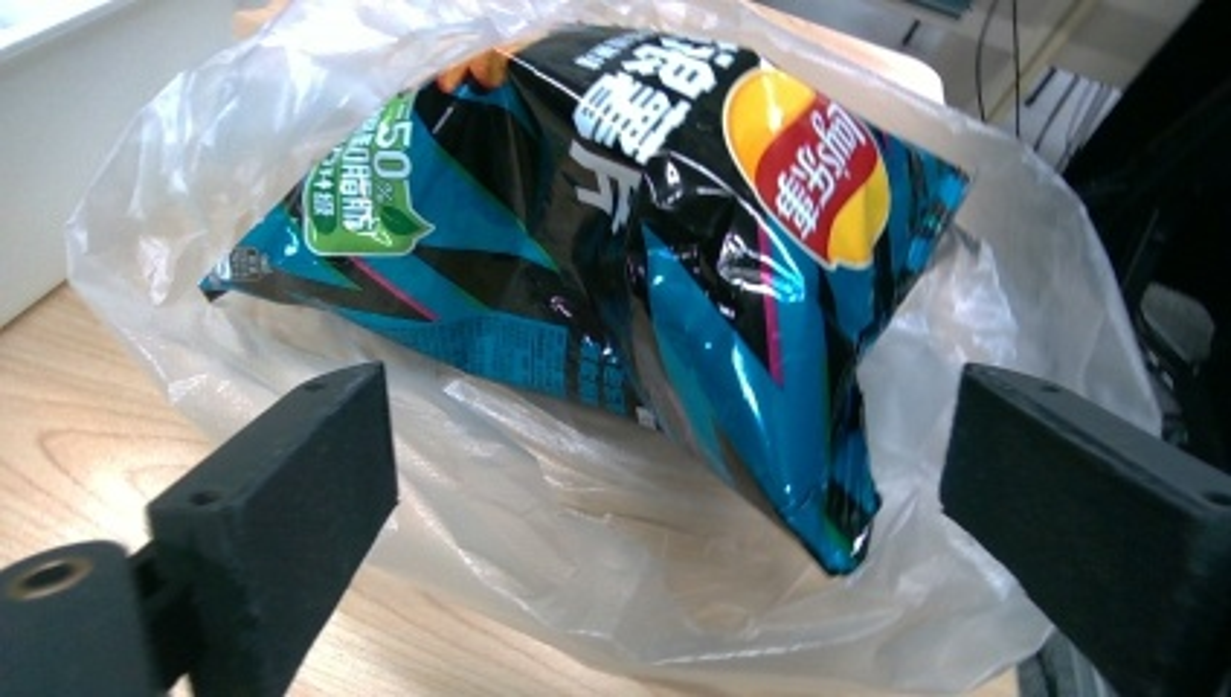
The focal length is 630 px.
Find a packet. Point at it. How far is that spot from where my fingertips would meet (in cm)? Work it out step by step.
Where the fingertips would meet: pixel (664, 384), depth ≈ 11.2 cm
Packet: pixel (608, 219), depth ≈ 15.9 cm
Ahead = object depth - fingertip depth = 15.9 - 11.2 = 4.7 cm
Right of the fingertips ≈ -1.0 cm
Down from the fingertips ≈ -3.9 cm
Straight-line distance = sqrt(ahead^2 + right^2 + down^2) = sqrt(4.7^2 + (-1.0)^2 + (-3.9)^2) = 6.2 cm
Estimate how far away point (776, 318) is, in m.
0.135
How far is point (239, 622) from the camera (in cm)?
6.1
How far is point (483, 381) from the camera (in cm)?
21.7
